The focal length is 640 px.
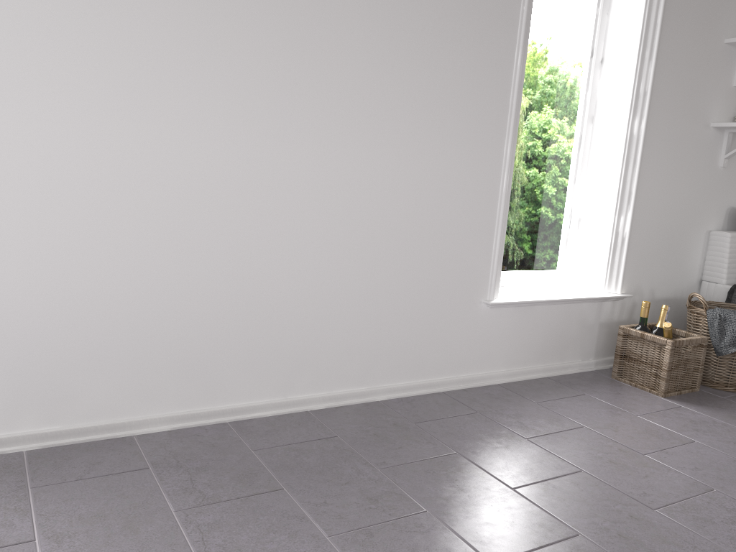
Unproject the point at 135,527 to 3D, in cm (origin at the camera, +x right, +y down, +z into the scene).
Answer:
(-55, 60, 152)

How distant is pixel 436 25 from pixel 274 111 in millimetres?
715

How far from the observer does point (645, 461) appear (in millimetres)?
2123

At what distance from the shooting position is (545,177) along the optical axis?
3.11 m

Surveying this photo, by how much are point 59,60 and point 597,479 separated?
1.97 m

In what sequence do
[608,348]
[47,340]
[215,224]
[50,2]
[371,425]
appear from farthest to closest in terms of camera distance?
[608,348]
[371,425]
[215,224]
[47,340]
[50,2]

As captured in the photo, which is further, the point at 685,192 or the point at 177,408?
the point at 685,192

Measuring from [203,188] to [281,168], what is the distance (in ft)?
0.89

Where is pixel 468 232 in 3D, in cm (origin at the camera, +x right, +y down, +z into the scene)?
(41, -18, 257)

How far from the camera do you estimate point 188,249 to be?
2.00 metres

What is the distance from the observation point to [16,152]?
1.71 metres

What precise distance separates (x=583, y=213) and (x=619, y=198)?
0.68 ft

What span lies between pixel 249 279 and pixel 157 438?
0.58m

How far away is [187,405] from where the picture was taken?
2.10m

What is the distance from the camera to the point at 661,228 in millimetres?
3212

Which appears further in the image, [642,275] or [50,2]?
[642,275]

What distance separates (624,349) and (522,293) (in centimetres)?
55

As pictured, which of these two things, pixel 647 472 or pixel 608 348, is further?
pixel 608 348

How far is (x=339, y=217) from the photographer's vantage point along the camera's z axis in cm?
226

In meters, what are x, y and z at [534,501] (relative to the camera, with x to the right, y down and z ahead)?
(0.47, 0.64, 1.80)

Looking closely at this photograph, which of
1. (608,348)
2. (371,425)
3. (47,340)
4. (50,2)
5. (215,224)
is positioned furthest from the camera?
(608,348)

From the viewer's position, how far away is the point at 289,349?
225 centimetres

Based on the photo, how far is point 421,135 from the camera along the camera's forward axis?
2369 mm
